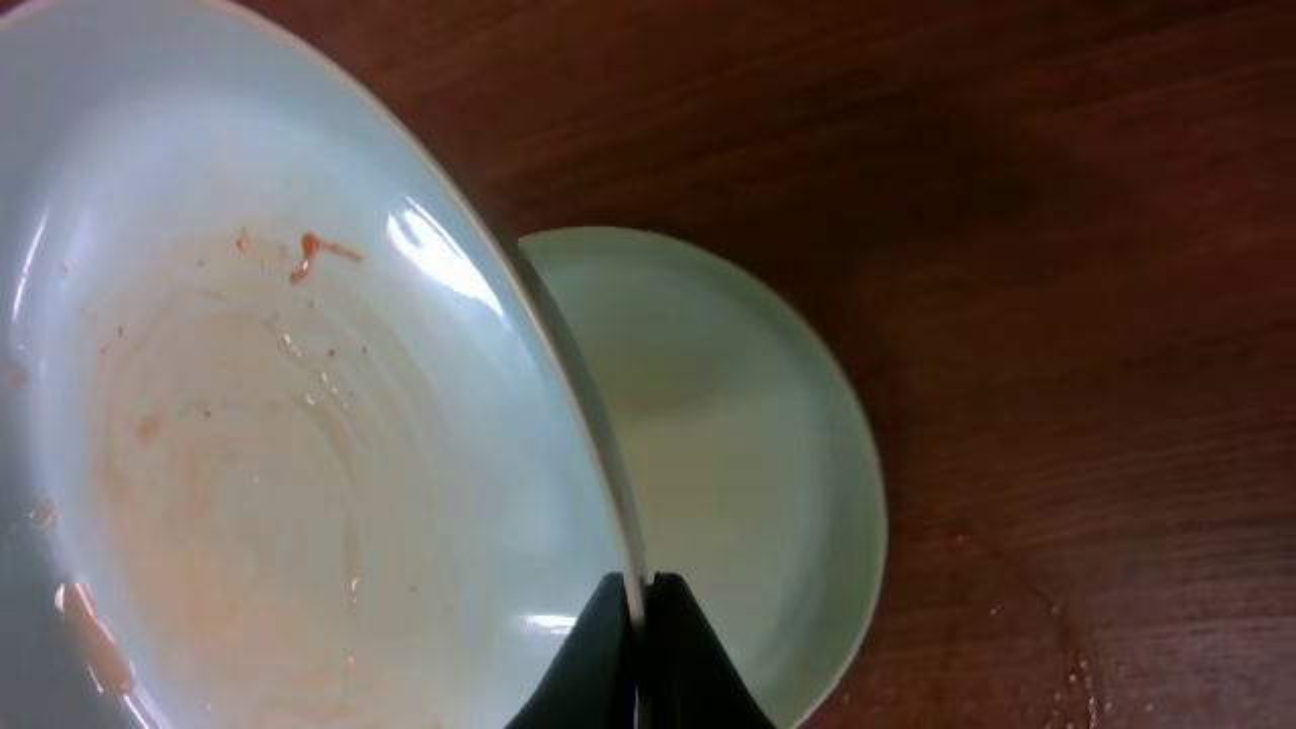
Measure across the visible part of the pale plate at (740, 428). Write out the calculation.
Physical size ~ 15.9 cm
Edges: (654, 236), (833, 685)
Apparent size = sqrt((833 - 654)**2 + (685 - 236)**2) = 483 px
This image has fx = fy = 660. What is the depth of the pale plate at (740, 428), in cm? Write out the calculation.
Depth = focal length * physical size / apparent size = 660 * 15.9 / 483 = 21.7 cm
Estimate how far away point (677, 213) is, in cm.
22.2
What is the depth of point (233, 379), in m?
0.14
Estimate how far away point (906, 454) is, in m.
0.21
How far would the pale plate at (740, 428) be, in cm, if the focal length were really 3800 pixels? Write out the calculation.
Depth = focal length * physical size / apparent size = 3800 * 15.9 / 483 = 125.1 cm
